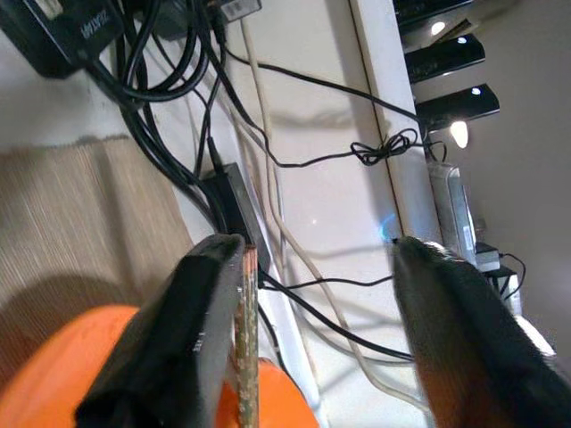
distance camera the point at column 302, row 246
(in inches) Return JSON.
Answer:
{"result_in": 18.4}
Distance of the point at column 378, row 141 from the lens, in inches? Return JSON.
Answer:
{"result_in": 17.1}
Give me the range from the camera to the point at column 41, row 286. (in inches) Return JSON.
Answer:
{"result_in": 5.9}
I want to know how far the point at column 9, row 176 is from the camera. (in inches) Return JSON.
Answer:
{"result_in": 5.9}
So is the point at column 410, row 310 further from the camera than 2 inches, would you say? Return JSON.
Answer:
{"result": true}
